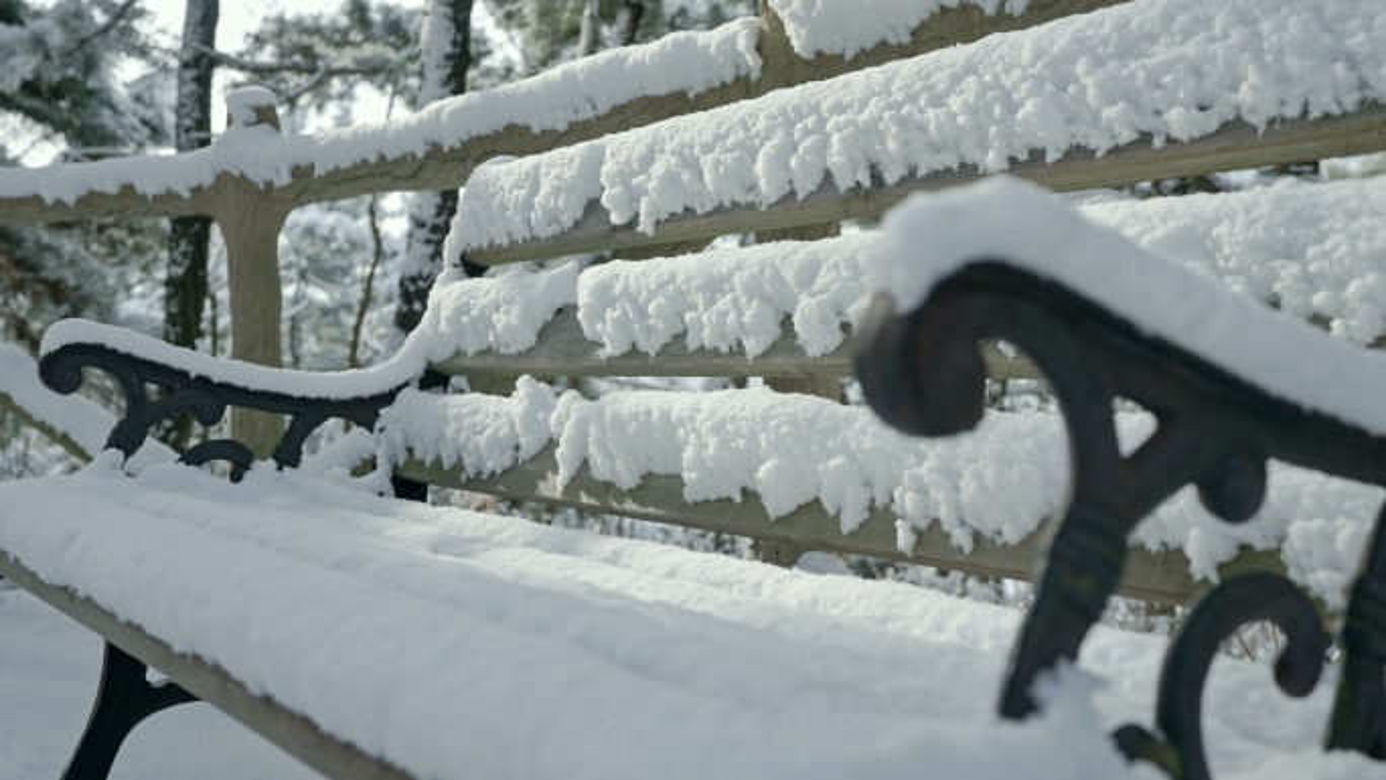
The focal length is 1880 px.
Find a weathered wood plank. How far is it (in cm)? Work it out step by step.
Pixel: (821, 525)
Edges: (402, 471), (1283, 568)
Size in pixels = sqrt((1283 - 402)^2 + (568 - 471)^2) = 886 px
Actual size ≈ 83.9 cm
Distance from the camera = focal length * actual size / size in pixels = 1880 * 83.9 / 886 = 178.0 cm
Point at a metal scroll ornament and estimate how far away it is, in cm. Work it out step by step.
Pixel: (201, 406)
Edges: (39, 377), (436, 381)
Size in pixels = sqrt((436 - 39)^2 + (381 - 377)^2) = 397 px
Actual size ≈ 47.0 cm
Distance from the camera = focal length * actual size / size in pixels = 1880 * 47.0 / 397 = 222.6 cm
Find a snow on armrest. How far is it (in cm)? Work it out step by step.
Pixel: (229, 369)
Edges: (43, 337), (416, 377)
Size in pixels = sqrt((416 - 43)^2 + (377 - 337)^2) = 375 px
Actual size ≈ 44.3 cm
Distance from the camera = focal length * actual size / size in pixels = 1880 * 44.3 / 375 = 222.1 cm
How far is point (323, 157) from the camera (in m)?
2.927
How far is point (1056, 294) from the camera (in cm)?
115.0
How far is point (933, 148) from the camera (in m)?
1.760
